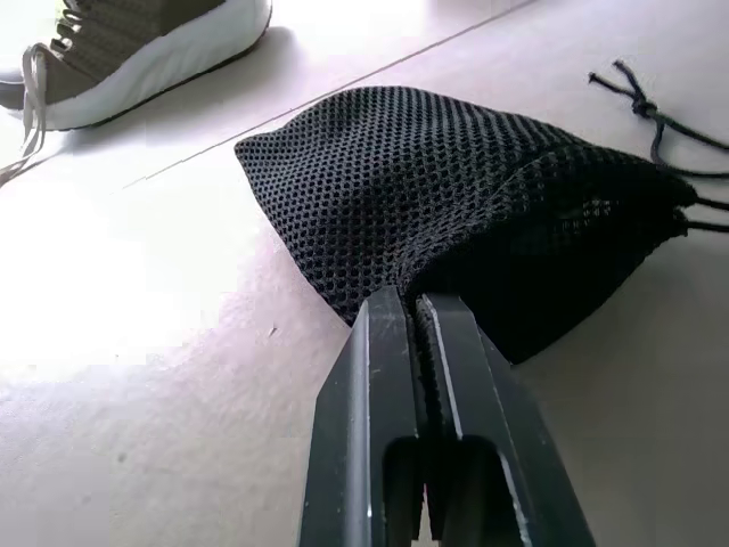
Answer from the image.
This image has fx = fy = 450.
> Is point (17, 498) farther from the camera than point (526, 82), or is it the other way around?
point (526, 82)
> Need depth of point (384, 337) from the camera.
approximately 2.9 inches
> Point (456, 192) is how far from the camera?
approximately 4.6 inches
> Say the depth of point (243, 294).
approximately 6.3 inches
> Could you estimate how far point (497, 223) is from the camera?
approximately 3.9 inches
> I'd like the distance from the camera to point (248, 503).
approximately 4.3 inches
